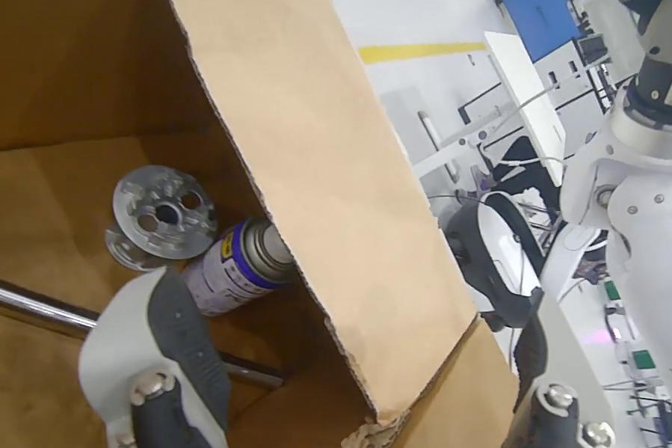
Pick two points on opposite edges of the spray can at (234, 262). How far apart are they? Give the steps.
Real size: about 4.0 cm
Edge pixels: (222, 237), (252, 298)
Size in the image = sqrt((252 - 222)^2 + (298 - 237)^2) = 68 px
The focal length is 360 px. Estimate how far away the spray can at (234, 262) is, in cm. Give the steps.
Depth = focal length * real size / size in the image = 360 * 4.0 / 68 = 21.2 cm
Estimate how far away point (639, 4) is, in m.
0.19
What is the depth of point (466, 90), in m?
3.13
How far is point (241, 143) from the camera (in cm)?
14.1
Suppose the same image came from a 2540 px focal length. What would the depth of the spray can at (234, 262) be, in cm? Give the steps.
Depth = focal length * real size / size in the image = 2540 * 4.0 / 68 = 149.4 cm
